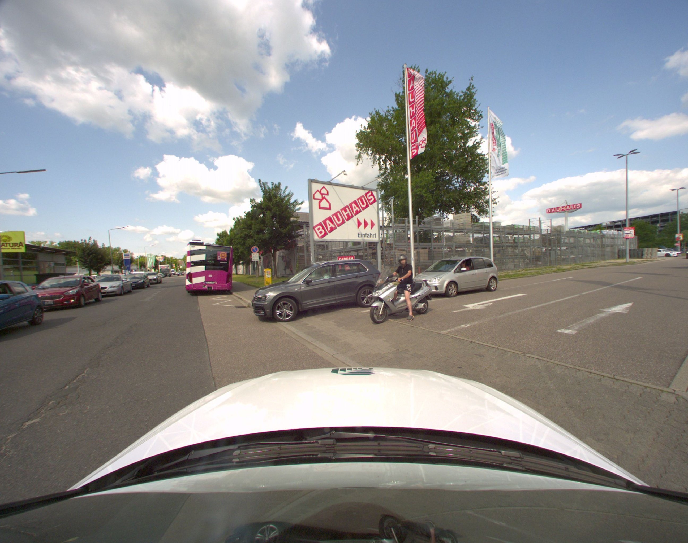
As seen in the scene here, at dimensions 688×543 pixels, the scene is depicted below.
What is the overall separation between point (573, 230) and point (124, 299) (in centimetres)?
4773

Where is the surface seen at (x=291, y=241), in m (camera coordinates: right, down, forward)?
(-6.35, -3.10, 28.44)

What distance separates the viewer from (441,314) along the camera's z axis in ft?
22.0

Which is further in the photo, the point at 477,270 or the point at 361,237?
the point at 361,237

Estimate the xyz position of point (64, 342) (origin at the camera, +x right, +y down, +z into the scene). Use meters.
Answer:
(-6.15, 1.56, 5.56)

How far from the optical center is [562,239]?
30.0 m

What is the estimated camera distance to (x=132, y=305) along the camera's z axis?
1176cm

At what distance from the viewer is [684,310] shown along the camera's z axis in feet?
19.6

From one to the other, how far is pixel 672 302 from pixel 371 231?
1096 cm

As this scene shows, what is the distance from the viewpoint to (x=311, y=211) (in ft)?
40.8

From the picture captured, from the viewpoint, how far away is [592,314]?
19.9 ft

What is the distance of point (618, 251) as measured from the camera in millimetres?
41698

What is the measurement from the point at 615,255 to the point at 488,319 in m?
52.4

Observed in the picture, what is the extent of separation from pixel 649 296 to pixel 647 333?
5562mm

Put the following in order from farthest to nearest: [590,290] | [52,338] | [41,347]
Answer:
1. [590,290]
2. [52,338]
3. [41,347]

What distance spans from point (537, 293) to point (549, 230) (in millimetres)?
24433

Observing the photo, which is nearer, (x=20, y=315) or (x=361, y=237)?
(x=20, y=315)

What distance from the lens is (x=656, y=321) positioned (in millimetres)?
5142

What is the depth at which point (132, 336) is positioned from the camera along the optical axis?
6.03 m

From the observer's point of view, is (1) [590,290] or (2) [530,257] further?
(2) [530,257]

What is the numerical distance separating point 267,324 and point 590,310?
8288mm

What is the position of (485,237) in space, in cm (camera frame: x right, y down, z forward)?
(1160, -268, 2182)

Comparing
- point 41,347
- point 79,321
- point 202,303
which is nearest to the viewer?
point 41,347
